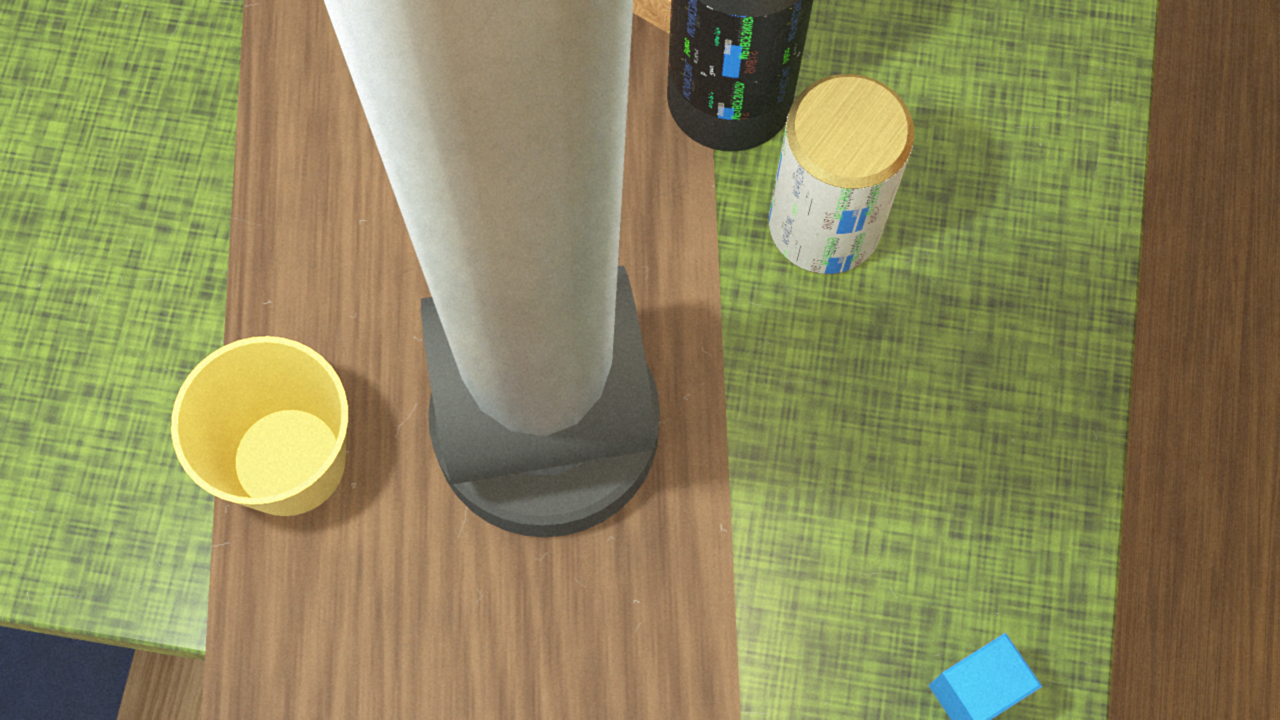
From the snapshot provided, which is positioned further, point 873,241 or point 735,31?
point 873,241

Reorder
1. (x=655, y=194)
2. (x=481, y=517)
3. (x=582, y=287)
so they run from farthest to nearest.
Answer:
(x=655, y=194) → (x=481, y=517) → (x=582, y=287)

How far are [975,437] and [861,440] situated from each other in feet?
0.21

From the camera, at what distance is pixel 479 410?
0.79m

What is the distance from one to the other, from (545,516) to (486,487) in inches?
1.38

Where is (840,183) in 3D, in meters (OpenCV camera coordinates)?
(0.102, -0.090, 0.845)

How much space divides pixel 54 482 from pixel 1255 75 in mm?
1111

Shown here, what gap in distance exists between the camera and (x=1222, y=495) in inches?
55.47

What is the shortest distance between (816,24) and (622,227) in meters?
0.18

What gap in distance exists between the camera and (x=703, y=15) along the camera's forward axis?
2.796ft

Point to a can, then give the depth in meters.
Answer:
[839, 172], 0.844 meters

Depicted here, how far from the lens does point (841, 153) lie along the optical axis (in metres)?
0.85

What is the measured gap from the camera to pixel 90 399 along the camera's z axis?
0.93 metres

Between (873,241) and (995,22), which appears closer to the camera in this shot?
(873,241)

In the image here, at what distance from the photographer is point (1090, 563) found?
35.49 inches

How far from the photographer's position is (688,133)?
0.98m

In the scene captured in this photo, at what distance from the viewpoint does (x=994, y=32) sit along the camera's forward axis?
1.01m

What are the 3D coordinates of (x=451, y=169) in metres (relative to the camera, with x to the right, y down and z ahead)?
(-0.048, -0.049, 0.425)
